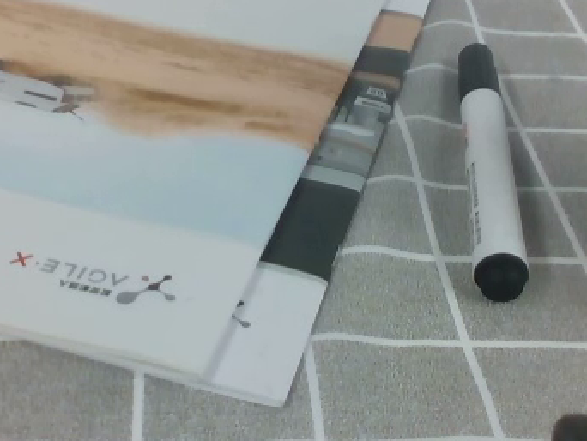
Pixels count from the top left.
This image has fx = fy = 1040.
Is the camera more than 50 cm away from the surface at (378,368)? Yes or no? No.
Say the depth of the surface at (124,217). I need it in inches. 12.7 in.
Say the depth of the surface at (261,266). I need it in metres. 0.310 m.
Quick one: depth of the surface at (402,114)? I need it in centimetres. 38.7 cm.
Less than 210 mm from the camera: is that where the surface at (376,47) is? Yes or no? No.
